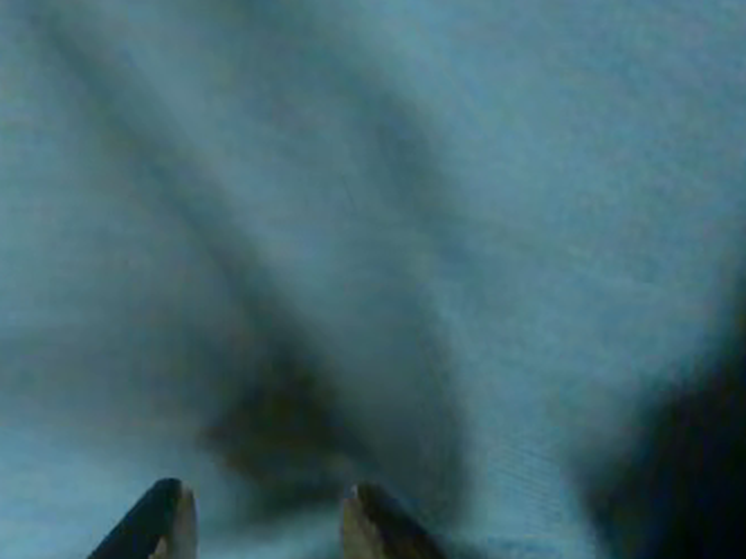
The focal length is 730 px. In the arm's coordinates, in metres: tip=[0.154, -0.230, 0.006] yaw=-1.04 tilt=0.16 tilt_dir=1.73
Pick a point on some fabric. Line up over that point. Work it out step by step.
Fabric: at (75, 147)
Going straight down, the gripper lands at: (278, 455)
Gap right in the image ≈ -0.028 m
Gap up in the image ≈ 0.044 m
Image right, in the arm's axes = (cos(yaw), sin(yaw)) = (cos(-1.04), sin(-1.04)) = (0.506, -0.862)
Image up, in the arm's axes = (-sin(yaw), cos(yaw)) = (0.862, 0.506)
Move = gap right · image right + gap up · image up = -0.028 · (0.506, -0.862) + 0.044 · (0.862, 0.506) = (0.024, 0.046) m
Target = tip + move = (0.154, -0.230) + (0.024, 0.046) = (0.178, -0.184) m
Distance to move = √(0.024² + 0.046²) = 0.052 m
Lined up before the move (within 0.02 m)? 0.052 ≥ 0.02, so no
